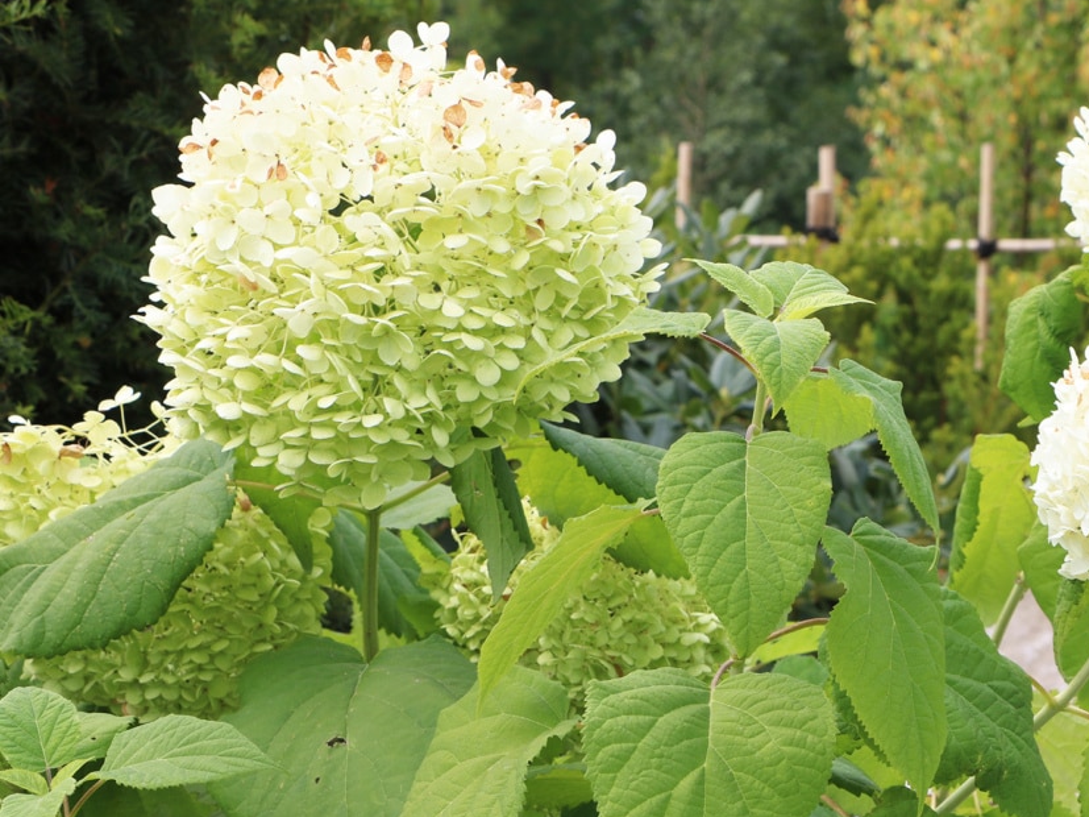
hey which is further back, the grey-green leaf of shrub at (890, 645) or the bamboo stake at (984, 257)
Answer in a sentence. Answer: Looking at the grey-green leaf of shrub at (890, 645) and the bamboo stake at (984, 257), the one further back is the bamboo stake.
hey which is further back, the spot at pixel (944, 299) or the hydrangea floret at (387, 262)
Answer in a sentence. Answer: Looking at the spot at pixel (944, 299) and the hydrangea floret at (387, 262), the one further back is the spot at pixel (944, 299).
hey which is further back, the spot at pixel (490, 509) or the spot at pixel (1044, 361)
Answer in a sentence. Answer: Looking at the spot at pixel (490, 509) and the spot at pixel (1044, 361), the one further back is the spot at pixel (1044, 361).
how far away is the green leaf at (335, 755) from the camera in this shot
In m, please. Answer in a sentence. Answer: Relative to the camera, the green leaf at (335, 755) sits at a depth of 0.920 metres.
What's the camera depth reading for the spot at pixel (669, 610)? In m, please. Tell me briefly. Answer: The depth of the spot at pixel (669, 610) is 1.033 metres.
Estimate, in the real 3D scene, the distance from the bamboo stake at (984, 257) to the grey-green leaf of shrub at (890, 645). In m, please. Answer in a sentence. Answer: The real-world distance between the bamboo stake at (984, 257) and the grey-green leaf of shrub at (890, 645) is approximately 2.828 metres.
